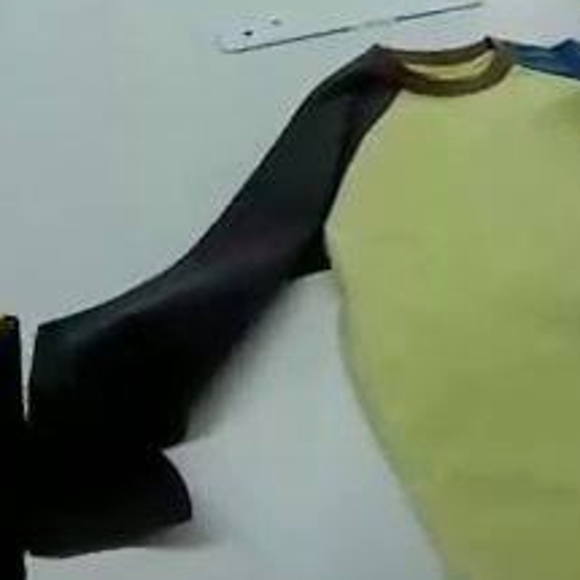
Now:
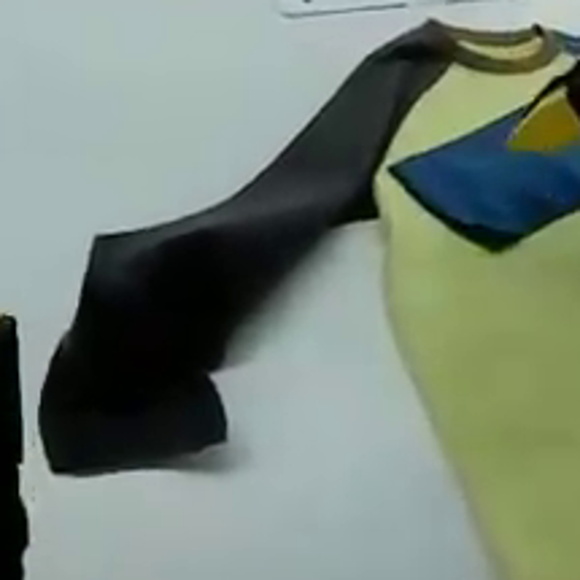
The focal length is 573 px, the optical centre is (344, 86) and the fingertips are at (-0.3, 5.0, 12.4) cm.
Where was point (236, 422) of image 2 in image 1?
[200, 498]
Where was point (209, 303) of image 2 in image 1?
[166, 377]
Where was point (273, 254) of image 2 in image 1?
[227, 318]
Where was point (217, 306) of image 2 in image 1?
[174, 379]
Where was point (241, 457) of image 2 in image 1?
[209, 532]
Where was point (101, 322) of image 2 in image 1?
[53, 414]
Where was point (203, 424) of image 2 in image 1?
[167, 504]
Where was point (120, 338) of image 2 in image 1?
[74, 427]
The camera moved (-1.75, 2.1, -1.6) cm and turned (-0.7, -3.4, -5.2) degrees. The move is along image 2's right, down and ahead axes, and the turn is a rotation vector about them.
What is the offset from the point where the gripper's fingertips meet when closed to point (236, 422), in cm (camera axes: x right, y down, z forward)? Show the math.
Match in image 1: (200, 498)
Lens distortion: too large to triangulate
Depth by eye ~ 21.4 cm
Right of the camera ~ -4.7 cm
Down from the camera ~ 14.5 cm
Offset = (right, down, depth) - fingertips = (-4.7, 14.5, 21.4) - (-0.3, 5.0, 12.4) = (-4.4, 9.5, 9.0) cm
Is that point where the fingertips would close? no
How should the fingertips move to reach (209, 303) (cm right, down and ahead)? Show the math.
Match in image 1: (166, 377)
Lens distortion: too large to triangulate
Depth by eye ~ 23.6 cm
Right of the camera ~ -6.0 cm
Down from the camera ~ 9.6 cm
Offset = (right, down, depth) - fingertips = (-6.0, 9.6, 23.6) - (-0.3, 5.0, 12.4) = (-5.7, 4.6, 11.2) cm
Is that point where the fingertips would close? no
